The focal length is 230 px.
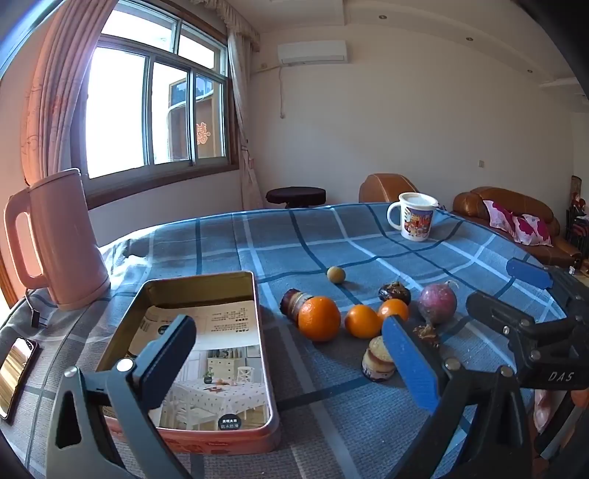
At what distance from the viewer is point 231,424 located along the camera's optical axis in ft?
0.441

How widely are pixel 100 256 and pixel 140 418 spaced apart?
1.391 feet

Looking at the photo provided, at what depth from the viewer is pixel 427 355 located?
0.069 m

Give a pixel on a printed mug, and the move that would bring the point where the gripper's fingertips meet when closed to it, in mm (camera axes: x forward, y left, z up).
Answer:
[414,217], offset (319, -287, 113)

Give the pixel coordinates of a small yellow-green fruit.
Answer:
(336, 275)

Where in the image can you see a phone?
[17, 376]

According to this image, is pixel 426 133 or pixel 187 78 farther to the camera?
pixel 426 133

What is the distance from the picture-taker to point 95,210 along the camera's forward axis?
81.9 cm

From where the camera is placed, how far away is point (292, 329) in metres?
0.243

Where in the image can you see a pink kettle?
(63, 240)

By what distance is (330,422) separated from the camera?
0.137 meters

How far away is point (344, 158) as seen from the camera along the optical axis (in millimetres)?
2324

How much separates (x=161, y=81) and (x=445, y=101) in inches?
113.61

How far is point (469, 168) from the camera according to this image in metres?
1.924

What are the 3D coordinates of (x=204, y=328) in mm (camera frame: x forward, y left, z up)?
(242, 98, -90)

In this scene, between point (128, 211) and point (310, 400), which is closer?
point (310, 400)

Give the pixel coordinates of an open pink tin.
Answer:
(221,442)

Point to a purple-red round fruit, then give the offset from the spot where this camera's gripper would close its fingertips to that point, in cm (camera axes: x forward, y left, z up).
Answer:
(437,304), offset (7.7, -16.8, -2.4)

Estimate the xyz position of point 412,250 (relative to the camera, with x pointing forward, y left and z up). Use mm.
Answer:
(429, -267, 4)

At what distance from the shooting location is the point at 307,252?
431mm

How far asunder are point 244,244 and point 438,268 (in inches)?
14.91

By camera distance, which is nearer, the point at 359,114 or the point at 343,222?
the point at 343,222

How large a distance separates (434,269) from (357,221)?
0.735 feet
